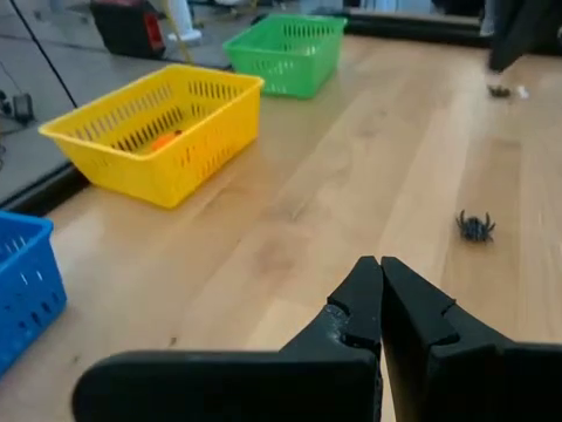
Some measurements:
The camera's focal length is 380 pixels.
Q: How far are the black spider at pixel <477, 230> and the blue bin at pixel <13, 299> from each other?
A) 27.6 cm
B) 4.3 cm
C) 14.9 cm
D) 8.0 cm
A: A
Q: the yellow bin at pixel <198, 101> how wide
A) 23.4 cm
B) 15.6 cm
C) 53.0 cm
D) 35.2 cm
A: B
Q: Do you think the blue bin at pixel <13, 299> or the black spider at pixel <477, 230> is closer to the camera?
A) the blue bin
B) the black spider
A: A
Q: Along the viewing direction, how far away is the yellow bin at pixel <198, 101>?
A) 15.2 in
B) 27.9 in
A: A
